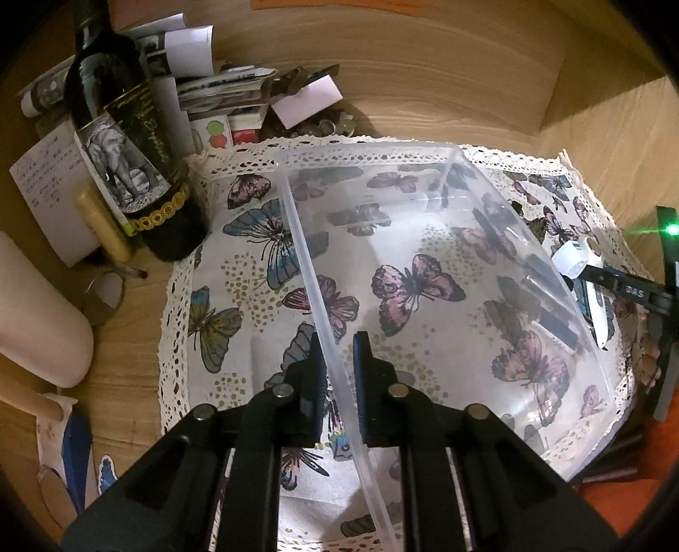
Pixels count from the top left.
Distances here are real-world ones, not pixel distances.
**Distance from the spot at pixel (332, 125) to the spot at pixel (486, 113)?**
0.298 meters

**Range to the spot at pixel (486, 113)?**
0.338 meters

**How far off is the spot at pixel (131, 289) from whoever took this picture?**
0.200 meters

